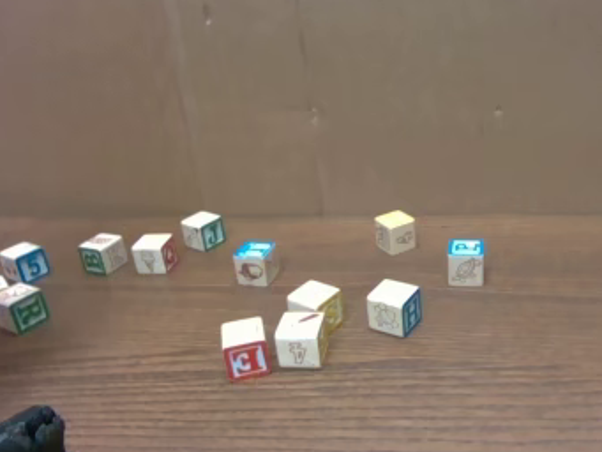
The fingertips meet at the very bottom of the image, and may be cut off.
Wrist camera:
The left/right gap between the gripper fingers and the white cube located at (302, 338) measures 4.5 cm left.
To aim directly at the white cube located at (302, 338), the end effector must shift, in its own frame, down.
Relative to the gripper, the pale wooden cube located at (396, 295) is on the right.
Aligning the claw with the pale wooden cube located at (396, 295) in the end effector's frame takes 2.1 cm right and 15.4 cm down.
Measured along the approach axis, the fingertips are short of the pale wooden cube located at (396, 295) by 30.2 cm.
